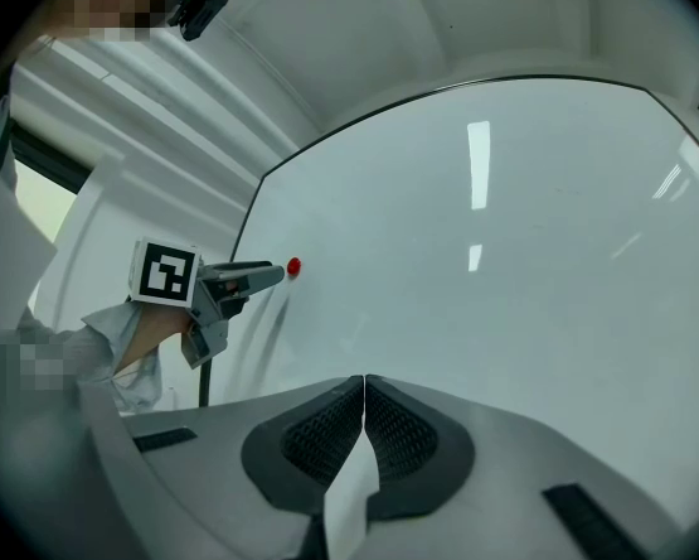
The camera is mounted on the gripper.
the magnet located at (294, 268) depth from viewpoint ... 0.315 meters
lens-to-spot at (238, 358) distance ... 0.344 meters
farther from lens, the spot at (465, 297) or the spot at (365, 269) ... the spot at (365, 269)
